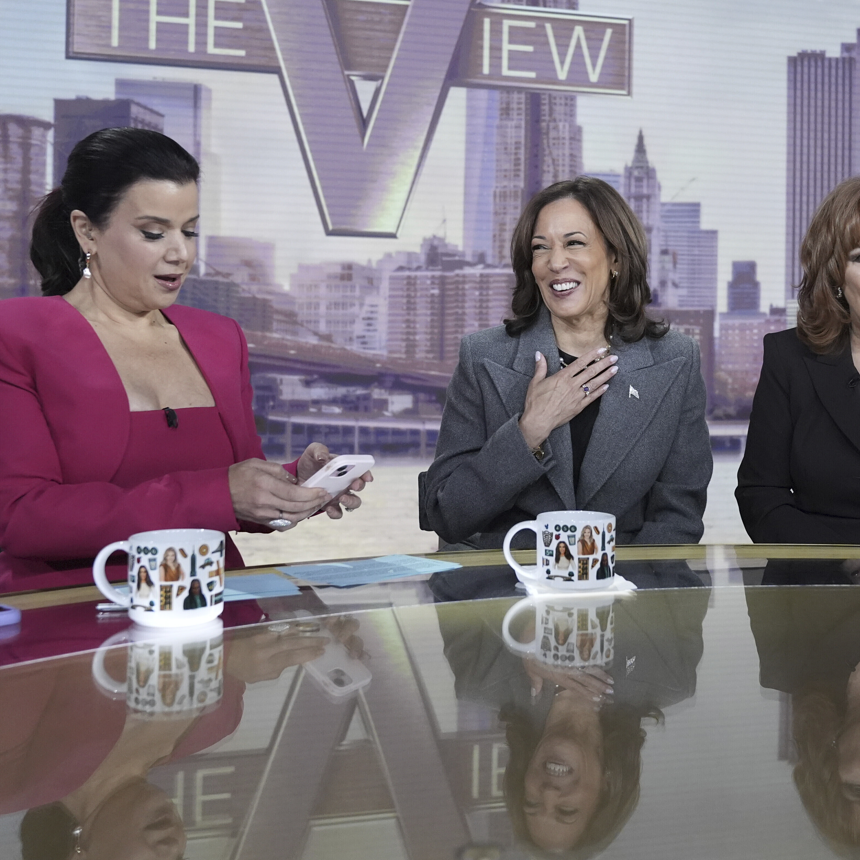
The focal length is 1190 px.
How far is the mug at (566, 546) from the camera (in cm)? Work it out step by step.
Edges: (503, 551), (614, 551)
Actual size: about 12.6 cm
Size in pixels = 614 - 503 = 111 px
Distance = focal length * actual size / size in pixels = 1190 * 12.6 / 111 = 135.1 cm
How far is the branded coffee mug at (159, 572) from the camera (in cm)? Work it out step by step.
Edges: (93, 578), (223, 578)
Actual size: about 12.7 cm
Size in pixels = 223 - 93 = 130 px
Distance = focal length * actual size / size in pixels = 1190 * 12.7 / 130 = 116.3 cm
